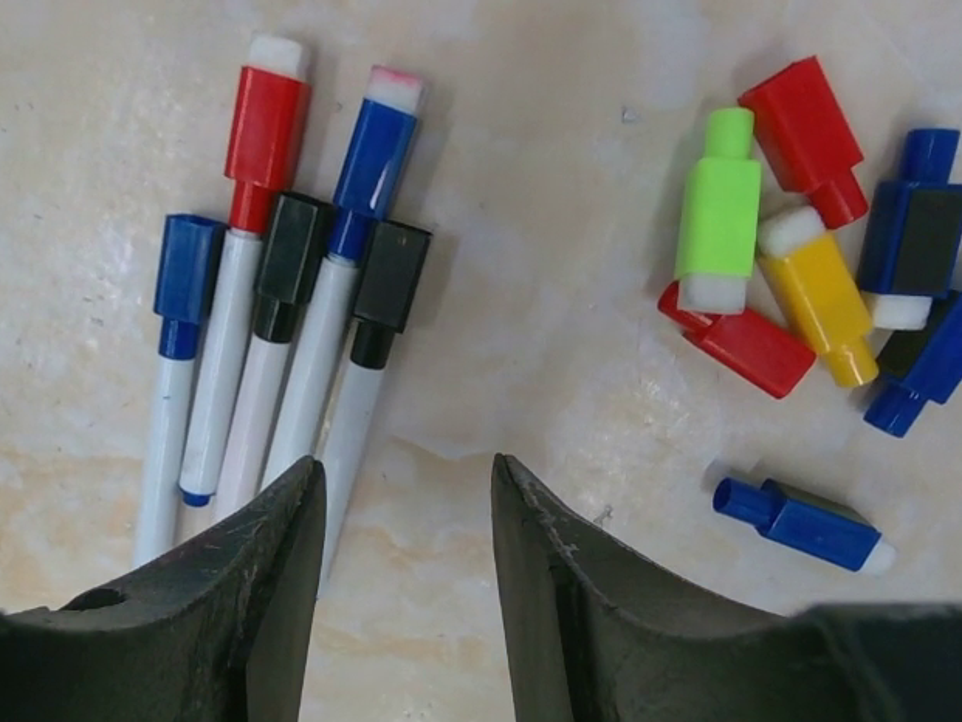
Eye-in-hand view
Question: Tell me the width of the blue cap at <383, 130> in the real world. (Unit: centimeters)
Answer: 1.2 cm

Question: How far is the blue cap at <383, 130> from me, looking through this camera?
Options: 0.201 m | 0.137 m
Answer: 0.137 m

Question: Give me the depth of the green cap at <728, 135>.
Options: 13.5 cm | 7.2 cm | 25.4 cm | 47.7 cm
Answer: 13.5 cm

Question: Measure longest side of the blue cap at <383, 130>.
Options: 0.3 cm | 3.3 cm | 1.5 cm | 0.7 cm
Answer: 3.3 cm

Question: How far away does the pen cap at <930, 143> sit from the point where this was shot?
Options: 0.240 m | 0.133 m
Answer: 0.133 m

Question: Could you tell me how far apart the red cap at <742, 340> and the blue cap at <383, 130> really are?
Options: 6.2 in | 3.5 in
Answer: 3.5 in

